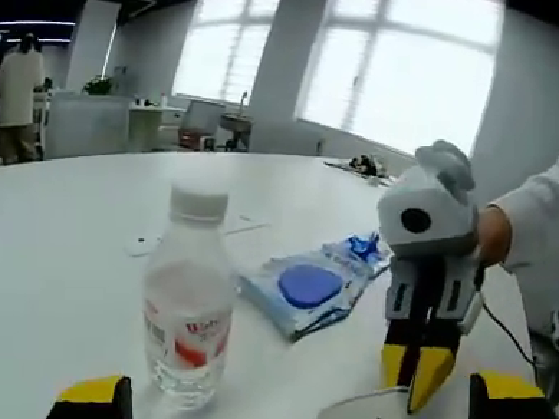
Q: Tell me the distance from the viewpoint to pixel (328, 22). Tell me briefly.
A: Around 2.68 metres.
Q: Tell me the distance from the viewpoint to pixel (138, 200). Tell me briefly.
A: Around 0.58 metres.
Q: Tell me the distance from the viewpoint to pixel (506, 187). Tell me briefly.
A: Around 1.89 metres.
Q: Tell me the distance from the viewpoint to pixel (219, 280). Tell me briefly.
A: Around 0.17 metres.
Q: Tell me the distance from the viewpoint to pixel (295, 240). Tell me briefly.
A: Around 0.57 metres.
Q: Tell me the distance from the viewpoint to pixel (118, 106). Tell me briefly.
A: Around 1.39 metres.
